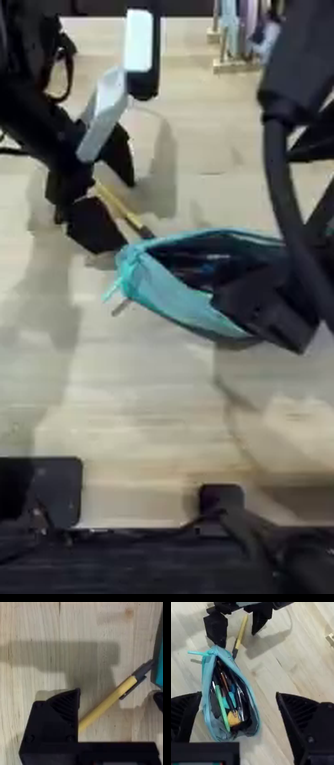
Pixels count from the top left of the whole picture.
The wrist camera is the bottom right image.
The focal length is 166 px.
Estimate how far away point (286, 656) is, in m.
0.49
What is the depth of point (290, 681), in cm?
47.8
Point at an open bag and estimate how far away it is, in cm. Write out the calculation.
Position in the image: (228, 704)
Endpoints: (214, 645), (236, 737)
Apparent size = √((236 − 214)² + (737 − 645)²) = 95 px
True size ≈ 22.0 cm
Distance from the camera = focal length × true size / apparent size = 166 × 22.0 / 95 = 38.4 cm
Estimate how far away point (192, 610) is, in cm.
45.5
